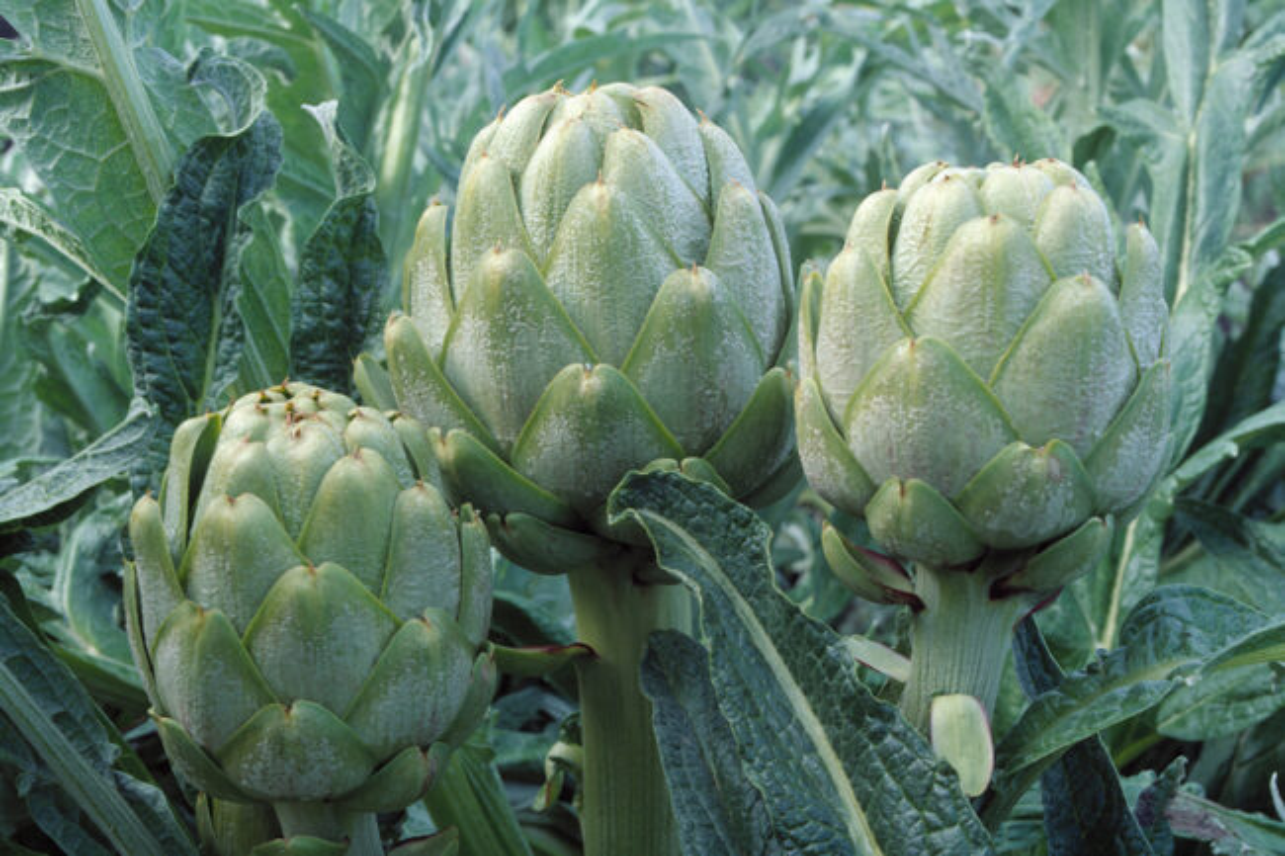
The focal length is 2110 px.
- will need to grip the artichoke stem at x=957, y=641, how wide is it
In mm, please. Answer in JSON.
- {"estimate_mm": 24}
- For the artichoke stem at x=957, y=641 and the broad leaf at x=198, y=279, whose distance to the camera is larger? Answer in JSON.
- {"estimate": "broad leaf"}
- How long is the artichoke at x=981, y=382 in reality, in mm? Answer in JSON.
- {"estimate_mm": 130}
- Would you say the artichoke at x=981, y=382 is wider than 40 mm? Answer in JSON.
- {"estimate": true}
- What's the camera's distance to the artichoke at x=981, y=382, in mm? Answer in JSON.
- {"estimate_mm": 488}
